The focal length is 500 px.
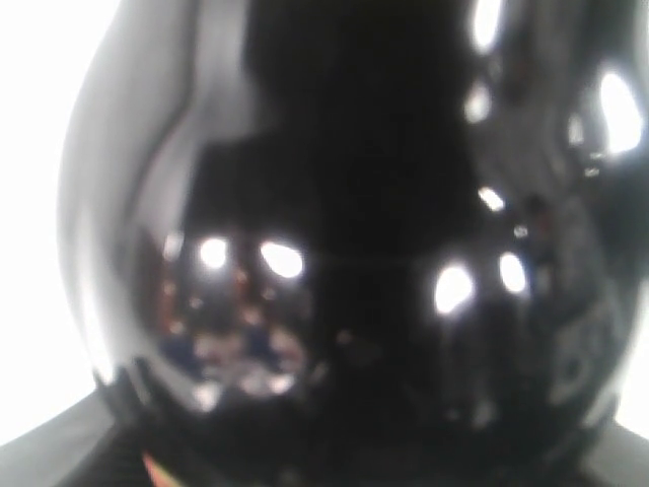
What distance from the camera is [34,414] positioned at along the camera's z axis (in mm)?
201

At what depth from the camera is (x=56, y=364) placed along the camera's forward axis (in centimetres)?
21.8

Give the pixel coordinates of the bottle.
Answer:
(345, 255)
